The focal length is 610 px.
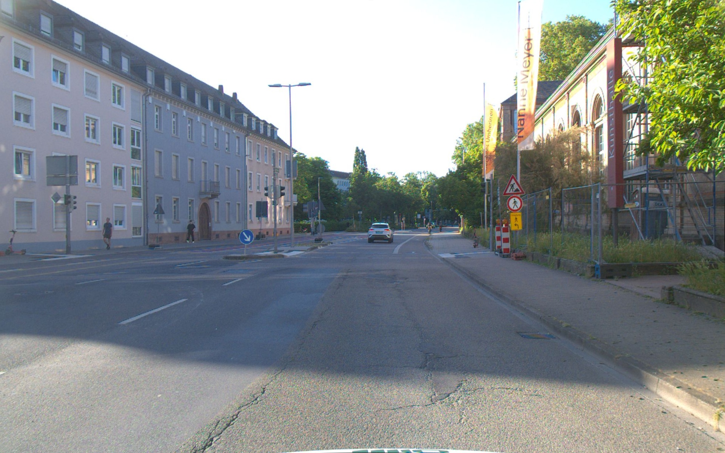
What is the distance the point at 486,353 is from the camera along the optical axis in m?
7.42

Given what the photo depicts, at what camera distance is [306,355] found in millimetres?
7117

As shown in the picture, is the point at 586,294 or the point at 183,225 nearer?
the point at 586,294

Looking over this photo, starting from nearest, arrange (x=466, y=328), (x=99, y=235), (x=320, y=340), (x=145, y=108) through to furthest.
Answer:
(x=320, y=340) → (x=466, y=328) → (x=99, y=235) → (x=145, y=108)

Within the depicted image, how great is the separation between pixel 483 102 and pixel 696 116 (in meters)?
33.3

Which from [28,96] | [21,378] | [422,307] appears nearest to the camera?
[21,378]

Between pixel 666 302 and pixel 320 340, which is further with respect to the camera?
pixel 666 302

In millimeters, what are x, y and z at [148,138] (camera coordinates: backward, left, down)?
(-46272, 16675, -6119)

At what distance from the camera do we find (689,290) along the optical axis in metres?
9.74

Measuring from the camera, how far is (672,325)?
826cm

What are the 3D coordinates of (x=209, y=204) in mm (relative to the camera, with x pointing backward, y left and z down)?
(-57201, 14949, -1657)

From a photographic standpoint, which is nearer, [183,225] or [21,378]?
[21,378]

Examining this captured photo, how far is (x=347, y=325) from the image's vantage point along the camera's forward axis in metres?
9.14

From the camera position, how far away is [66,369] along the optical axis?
637 cm

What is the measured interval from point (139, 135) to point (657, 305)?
1663 inches

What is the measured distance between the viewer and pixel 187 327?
893cm

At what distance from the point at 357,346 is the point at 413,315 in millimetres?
2774

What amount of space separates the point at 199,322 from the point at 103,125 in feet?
115

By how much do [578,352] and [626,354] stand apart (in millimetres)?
837

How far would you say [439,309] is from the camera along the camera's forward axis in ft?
36.3

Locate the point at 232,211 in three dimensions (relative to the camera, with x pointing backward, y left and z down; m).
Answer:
(-63.11, 14.05, -1.13)

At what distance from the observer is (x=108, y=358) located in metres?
6.78

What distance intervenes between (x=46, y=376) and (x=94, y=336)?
2313mm
